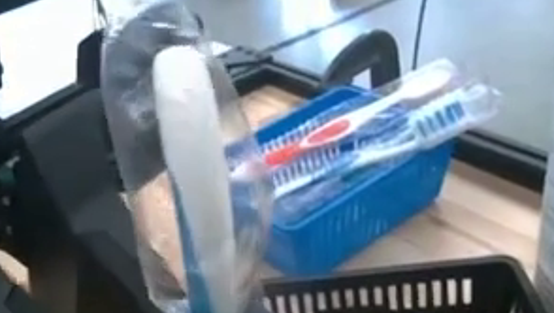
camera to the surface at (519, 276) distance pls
approx. 295 millimeters
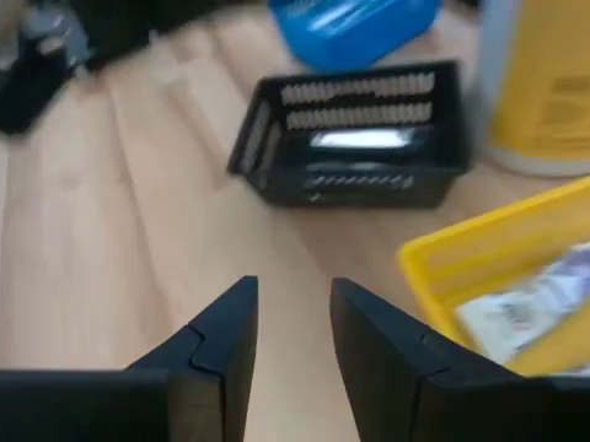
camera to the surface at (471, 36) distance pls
approx. 397 millimeters
